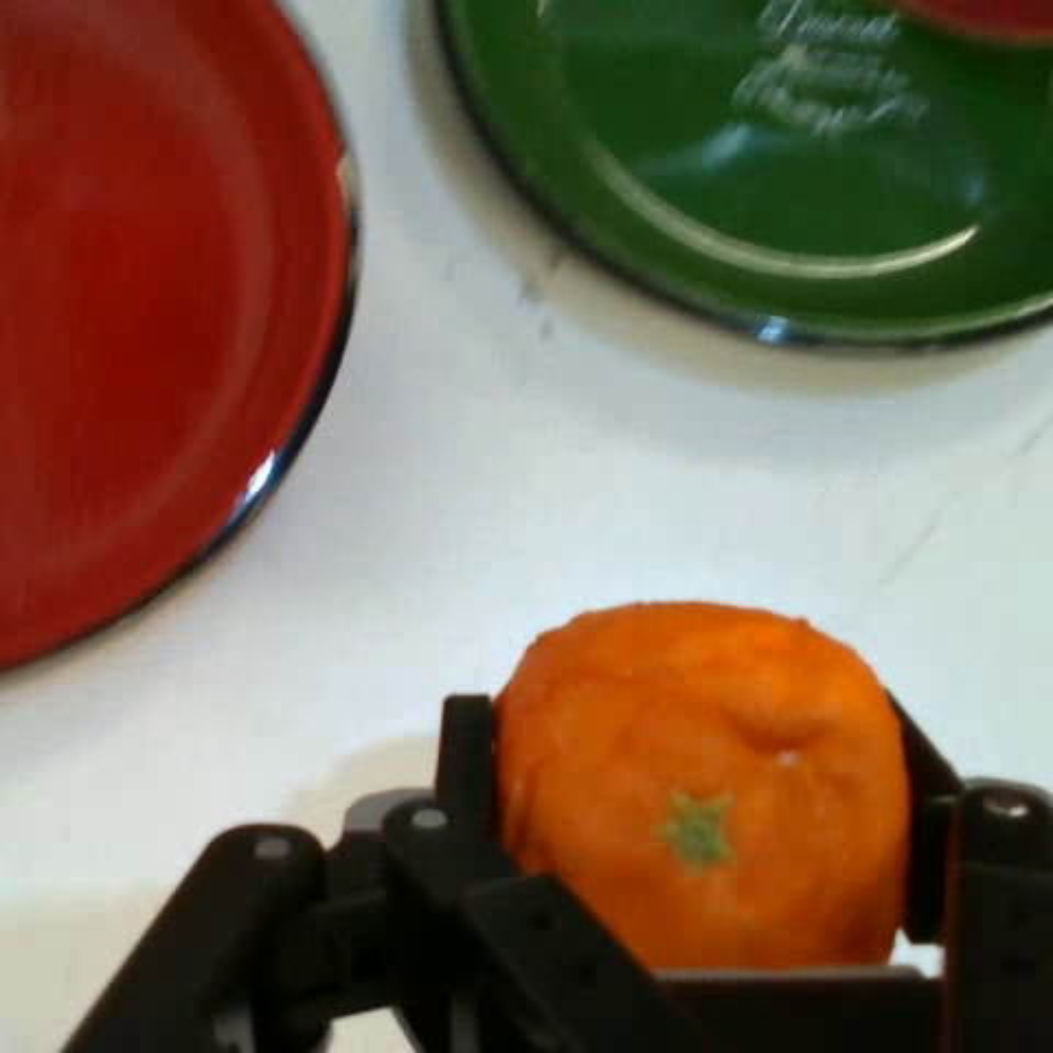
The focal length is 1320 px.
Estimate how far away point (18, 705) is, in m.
0.344
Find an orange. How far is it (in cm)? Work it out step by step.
Pixel: (700, 755)
Edge pixels: (499, 786), (907, 786)
Apparent size = 907 - 499 = 408 px
Actual size ≈ 4.6 cm
Distance from the camera = focal length * actual size / apparent size = 1320 * 4.6 / 408 = 14.9 cm
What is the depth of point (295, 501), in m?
0.358
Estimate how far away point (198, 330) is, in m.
0.362
